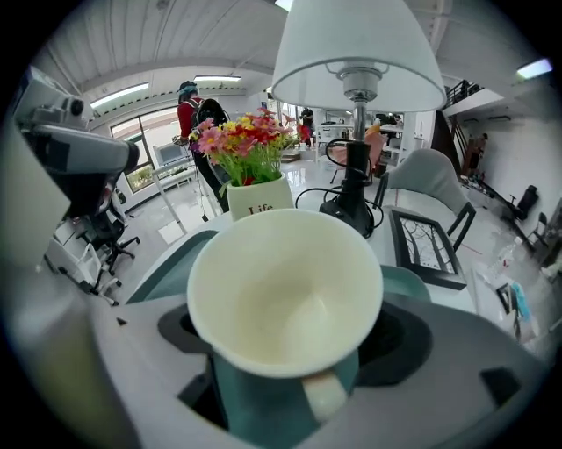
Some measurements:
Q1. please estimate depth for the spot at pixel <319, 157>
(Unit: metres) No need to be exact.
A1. 3.1 meters

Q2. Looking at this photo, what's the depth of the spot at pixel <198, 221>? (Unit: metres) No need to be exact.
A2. 1.7 meters

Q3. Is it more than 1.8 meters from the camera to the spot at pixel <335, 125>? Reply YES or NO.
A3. YES

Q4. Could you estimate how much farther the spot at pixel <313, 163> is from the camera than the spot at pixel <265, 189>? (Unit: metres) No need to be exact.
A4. 3.3 meters

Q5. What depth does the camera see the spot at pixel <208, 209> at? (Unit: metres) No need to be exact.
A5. 2.0 meters

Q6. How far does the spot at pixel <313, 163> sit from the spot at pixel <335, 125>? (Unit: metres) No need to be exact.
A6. 1.2 meters

